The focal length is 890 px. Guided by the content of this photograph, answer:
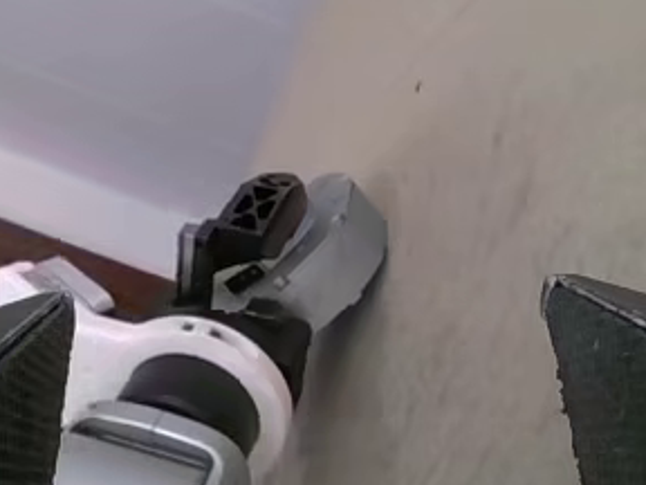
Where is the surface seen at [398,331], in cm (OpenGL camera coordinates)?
(2.5, -3.0, -30.8)

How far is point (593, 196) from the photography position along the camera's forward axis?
8.41 inches

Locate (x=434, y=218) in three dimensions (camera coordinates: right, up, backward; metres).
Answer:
(0.038, 0.008, -0.311)

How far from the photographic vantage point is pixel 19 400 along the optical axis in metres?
0.08

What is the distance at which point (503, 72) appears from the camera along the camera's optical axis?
29.5cm

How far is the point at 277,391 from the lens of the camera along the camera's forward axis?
28.2 centimetres

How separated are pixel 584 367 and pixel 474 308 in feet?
0.52

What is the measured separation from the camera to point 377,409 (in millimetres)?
301

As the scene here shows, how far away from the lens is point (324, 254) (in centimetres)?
31.6

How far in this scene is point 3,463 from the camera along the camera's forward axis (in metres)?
0.07

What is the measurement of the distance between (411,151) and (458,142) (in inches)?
2.02

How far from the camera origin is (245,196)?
332 millimetres

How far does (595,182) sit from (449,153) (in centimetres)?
10.6

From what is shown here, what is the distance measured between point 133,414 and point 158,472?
0.02 meters

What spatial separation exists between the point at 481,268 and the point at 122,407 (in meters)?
0.11

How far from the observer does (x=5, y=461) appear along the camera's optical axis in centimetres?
7.3

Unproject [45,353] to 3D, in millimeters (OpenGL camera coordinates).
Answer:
(-29, -11, -89)

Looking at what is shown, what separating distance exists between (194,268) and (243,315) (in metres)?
0.03
